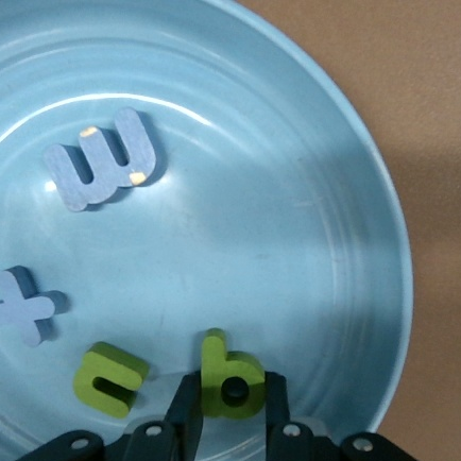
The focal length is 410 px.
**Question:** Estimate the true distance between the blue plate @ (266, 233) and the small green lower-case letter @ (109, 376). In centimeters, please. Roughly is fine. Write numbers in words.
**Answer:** eight centimetres

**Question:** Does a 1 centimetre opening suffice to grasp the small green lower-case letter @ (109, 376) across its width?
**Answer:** no

